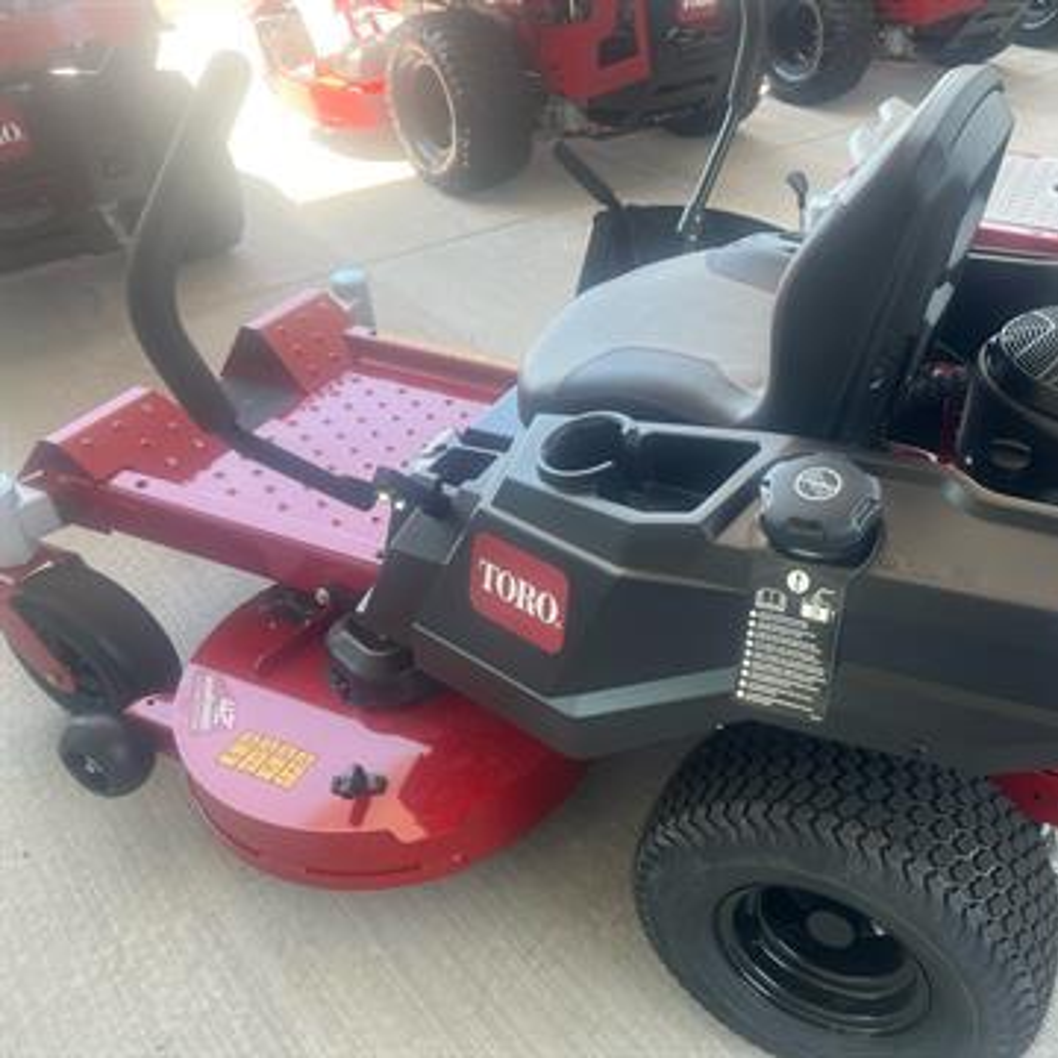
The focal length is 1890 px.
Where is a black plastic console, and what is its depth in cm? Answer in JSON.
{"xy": [756, 627], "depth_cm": 173.6}
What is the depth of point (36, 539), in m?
2.339
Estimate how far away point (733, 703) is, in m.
1.763
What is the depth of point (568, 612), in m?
1.815
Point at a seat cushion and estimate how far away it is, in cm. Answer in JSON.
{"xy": [665, 339], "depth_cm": 211.6}
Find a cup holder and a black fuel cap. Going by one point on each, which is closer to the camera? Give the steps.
Cup holder: at (589, 451), depth ≈ 187.0 cm
Black fuel cap: at (821, 509), depth ≈ 169.7 cm
Compare the depths: 169.7 < 187.0
Answer: black fuel cap
